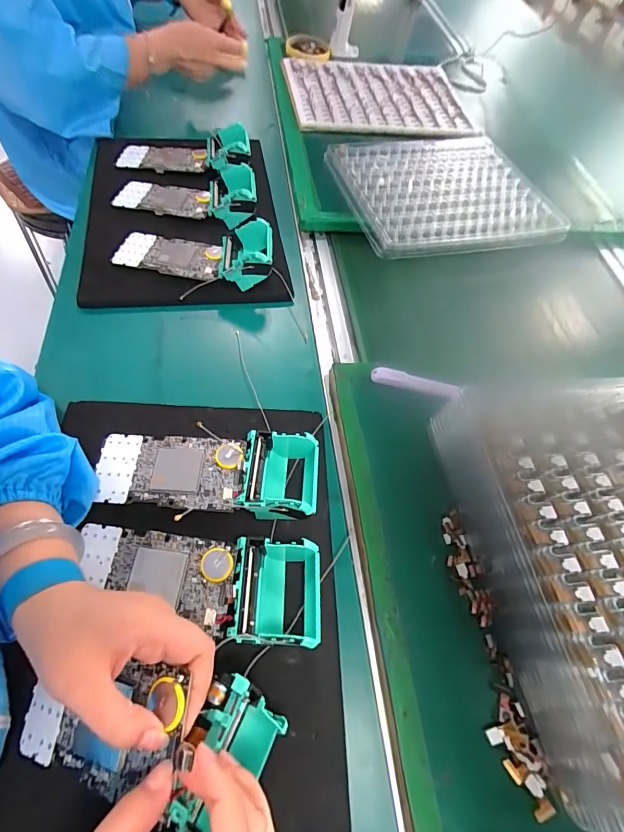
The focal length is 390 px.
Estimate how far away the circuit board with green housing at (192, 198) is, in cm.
52.9
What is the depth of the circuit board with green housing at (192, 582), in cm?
28.9
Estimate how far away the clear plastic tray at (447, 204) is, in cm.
57.7
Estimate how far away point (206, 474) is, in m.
0.318
